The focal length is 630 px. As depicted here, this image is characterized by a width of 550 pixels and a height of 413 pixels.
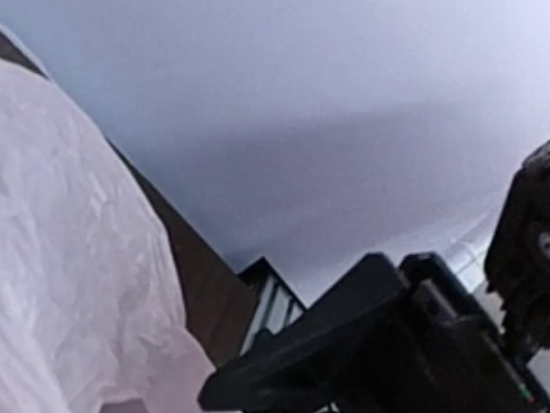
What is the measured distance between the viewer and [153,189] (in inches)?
27.99

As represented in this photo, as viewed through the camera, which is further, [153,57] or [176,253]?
[153,57]

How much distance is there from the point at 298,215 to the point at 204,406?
573 millimetres

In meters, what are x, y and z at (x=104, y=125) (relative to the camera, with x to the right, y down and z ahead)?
(-0.203, -0.101, 0.749)

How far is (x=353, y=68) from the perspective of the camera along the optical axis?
685 millimetres

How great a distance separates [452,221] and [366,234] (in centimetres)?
10.5

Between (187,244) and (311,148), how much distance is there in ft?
0.591

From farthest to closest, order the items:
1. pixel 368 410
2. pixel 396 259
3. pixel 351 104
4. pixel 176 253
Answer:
pixel 396 259
pixel 351 104
pixel 176 253
pixel 368 410

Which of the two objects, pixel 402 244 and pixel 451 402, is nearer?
pixel 451 402

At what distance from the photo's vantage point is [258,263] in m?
0.786

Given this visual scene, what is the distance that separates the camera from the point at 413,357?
22.5 cm

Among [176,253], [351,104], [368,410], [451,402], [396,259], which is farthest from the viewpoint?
[396,259]

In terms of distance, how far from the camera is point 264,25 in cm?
68.2

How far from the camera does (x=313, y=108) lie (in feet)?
2.322

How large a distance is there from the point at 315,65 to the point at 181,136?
178mm

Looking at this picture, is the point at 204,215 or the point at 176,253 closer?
the point at 176,253

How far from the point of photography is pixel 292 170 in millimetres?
739

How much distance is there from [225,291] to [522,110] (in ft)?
1.265

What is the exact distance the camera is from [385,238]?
2.471 ft

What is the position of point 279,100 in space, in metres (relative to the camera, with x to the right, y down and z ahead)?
(0.007, -0.118, 0.710)

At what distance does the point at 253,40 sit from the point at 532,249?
1.843 ft

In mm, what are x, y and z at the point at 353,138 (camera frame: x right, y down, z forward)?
(88, -77, 713)

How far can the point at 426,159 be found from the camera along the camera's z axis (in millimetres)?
709
